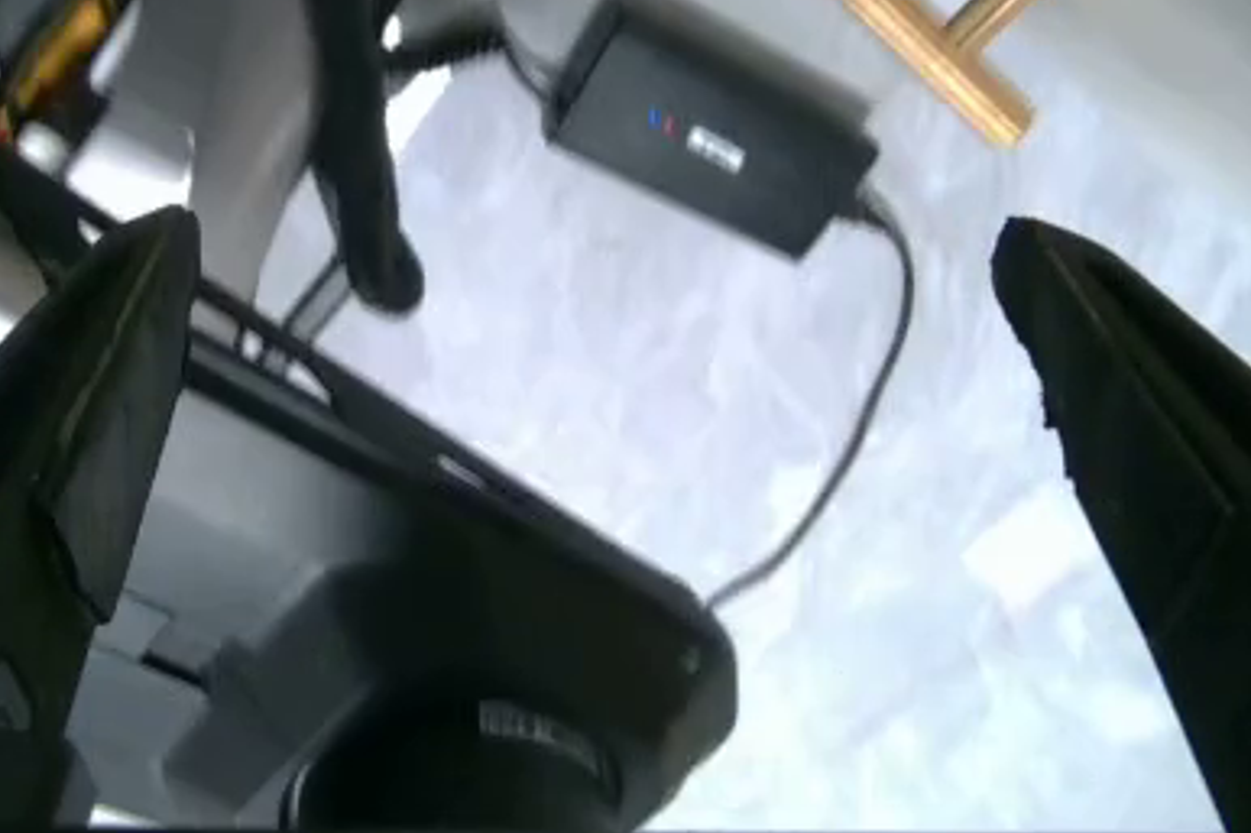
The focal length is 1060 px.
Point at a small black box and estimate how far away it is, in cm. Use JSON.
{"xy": [721, 121], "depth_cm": 67.7}
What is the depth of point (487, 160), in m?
0.713
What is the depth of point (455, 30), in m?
0.650
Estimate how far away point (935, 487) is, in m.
0.903
